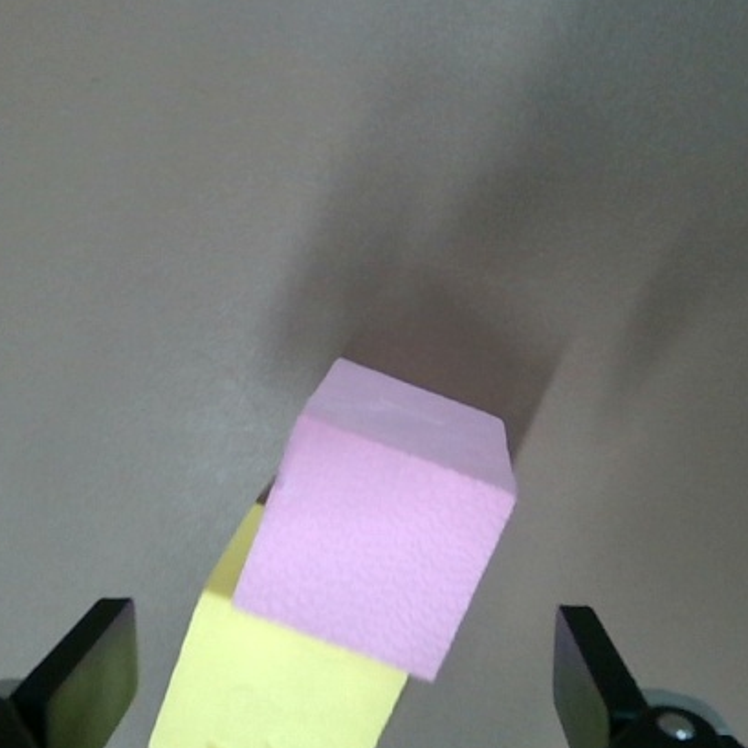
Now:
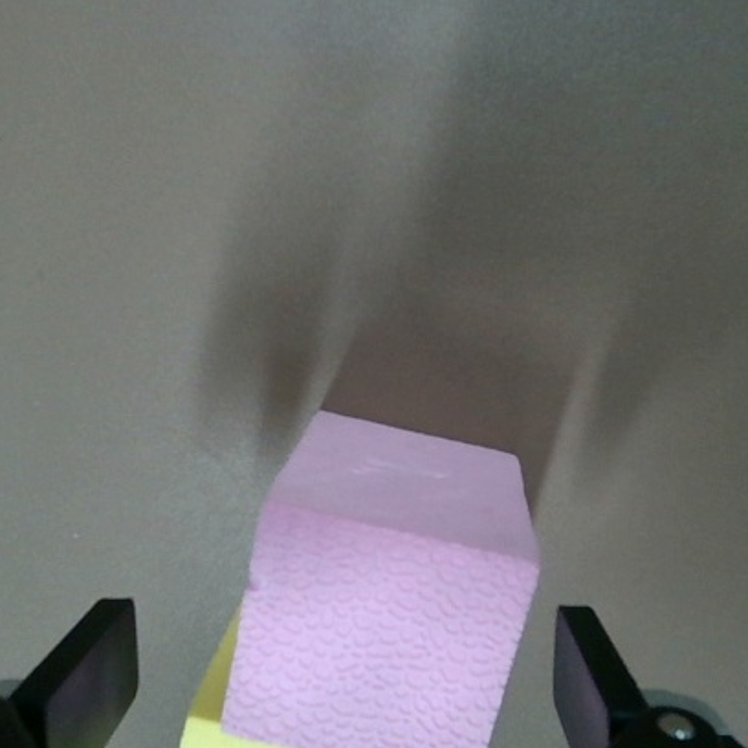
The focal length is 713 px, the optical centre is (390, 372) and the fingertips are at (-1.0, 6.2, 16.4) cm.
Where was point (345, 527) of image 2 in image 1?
[363, 445]
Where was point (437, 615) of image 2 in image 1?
[426, 527]
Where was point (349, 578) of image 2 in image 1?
[359, 488]
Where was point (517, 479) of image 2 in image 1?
[502, 435]
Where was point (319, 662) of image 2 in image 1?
[323, 556]
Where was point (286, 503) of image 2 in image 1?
[317, 419]
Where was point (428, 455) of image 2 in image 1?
[430, 406]
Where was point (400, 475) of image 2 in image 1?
[407, 416]
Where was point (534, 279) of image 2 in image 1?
[539, 271]
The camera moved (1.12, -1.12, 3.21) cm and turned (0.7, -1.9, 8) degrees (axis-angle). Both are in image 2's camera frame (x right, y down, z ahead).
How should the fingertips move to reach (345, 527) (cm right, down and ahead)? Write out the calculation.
Match in image 1: (363, 445)
Lens distortion: small
With the camera's turn undone = (363, 445) rotated by (-0.7, 1.9, -8) degrees = (398, 455)
Disparity in y = 455 - 527 = -72 px
Pixels from centre = 455 - 372 = 83 px
Depth = (focal length * move down - pixels from centre * move ahead) / disparity = (713 * (-1.12) - 83 * 3.21) / (-72) = (-798.56 - 266.43) / (-72) = -1064.99 / (-72) = 14.8 cm
Right of the camera = (x - centre x) * depth / focal length = (345 - 390) * 14.8 / 713 = -0.9 cm
Down from the camera = (y - centre y) * depth / focal length = (527 - 372) * 14.8 / 713 = 3.2 cm
Offset = (right, down, depth) - fingertips = (-0.9, 3.2, 14.8) - (-1.0, 6.2, 16.4) = (0.1, -3.0, -1.6) cm
Would the fingertips close on that exact spot? no
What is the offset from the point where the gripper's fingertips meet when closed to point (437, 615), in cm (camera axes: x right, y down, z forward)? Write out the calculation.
Match in image 1: (426, 527)
Lens distortion: small
With the camera's turn undone = (426, 527) rotated by (-0.7, 1.9, -8) degrees = (472, 528)
Disparity in y = 528 - 615 = -87 px
Pixels from centre = 528 - 372 = 156 px
Depth = (focal length * move down - pixels from centre * move ahead) / disparity = (713 * (-1.12) - 156 * 3.21) / (-87) = (-798.56 - 500.76) / (-87) = -1299.32 / (-87) = 14.9 cm
Right of the camera = (x - centre x) * depth / focal length = (437 - 390) * 14.9 / 713 = 1.0 cm
Down from the camera = (y - centre y) * depth / focal length = (615 - 372) * 14.9 / 713 = 5.1 cm
Offset = (right, down, depth) - fingertips = (1.0, 5.1, 14.9) - (-1.0, 6.2, 16.4) = (2.0, -1.1, -1.5) cm
Would the fingertips close on that exact spot? maybe
